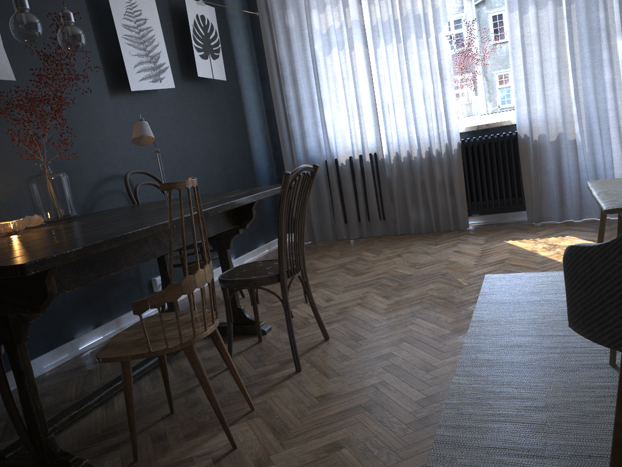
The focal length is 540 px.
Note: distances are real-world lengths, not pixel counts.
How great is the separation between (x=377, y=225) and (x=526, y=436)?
3373mm

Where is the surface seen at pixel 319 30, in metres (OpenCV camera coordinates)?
(0.07, -1.83, 4.65)

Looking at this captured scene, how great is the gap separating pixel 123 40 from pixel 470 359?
9.03 feet

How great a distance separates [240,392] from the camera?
2094 mm

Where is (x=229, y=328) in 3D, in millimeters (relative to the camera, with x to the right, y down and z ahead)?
(-352, 372, 2336)

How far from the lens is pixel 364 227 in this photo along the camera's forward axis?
4.85m

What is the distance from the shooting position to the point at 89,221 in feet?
7.71

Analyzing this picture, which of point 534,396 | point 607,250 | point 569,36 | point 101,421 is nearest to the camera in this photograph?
point 607,250

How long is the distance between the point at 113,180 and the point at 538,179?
3.11 meters

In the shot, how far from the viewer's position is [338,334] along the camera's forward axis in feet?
8.38

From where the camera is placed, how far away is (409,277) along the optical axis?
3.33 m

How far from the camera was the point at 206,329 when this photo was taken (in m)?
1.70

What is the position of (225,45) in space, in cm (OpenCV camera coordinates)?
(-73, -167, 460)

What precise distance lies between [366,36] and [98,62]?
220 centimetres

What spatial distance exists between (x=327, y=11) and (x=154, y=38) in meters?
1.66

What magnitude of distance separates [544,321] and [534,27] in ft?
8.77

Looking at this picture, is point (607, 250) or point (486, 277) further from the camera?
point (486, 277)

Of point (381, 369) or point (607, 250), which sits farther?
point (381, 369)

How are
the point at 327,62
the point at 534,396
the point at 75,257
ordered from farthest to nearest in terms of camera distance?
the point at 327,62 > the point at 534,396 > the point at 75,257

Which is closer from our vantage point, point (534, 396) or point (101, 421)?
point (534, 396)

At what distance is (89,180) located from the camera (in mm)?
3106

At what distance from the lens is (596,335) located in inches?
46.9

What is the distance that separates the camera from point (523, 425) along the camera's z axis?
155 centimetres
